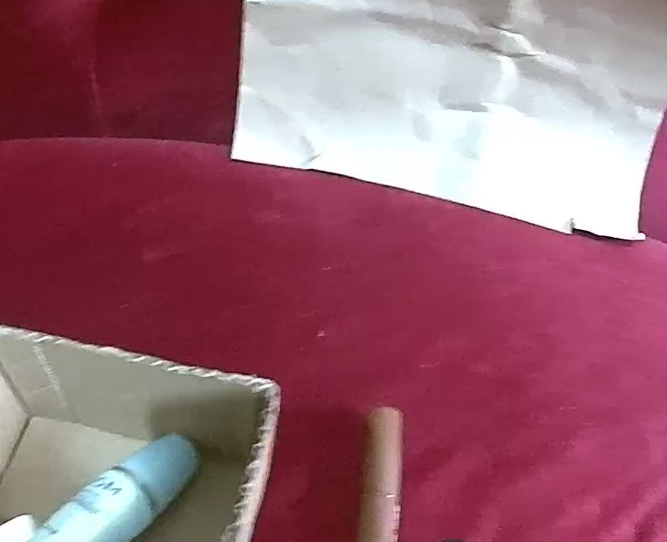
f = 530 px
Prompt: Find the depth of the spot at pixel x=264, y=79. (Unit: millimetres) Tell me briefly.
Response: 349 millimeters from the camera.

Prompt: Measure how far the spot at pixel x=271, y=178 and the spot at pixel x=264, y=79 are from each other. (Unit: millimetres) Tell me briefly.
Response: Around 71 millimeters, point to point.

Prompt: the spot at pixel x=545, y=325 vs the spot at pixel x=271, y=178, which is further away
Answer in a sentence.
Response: The farther one is the spot at pixel x=271, y=178.

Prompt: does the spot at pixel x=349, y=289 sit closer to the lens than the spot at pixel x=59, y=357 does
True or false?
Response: False

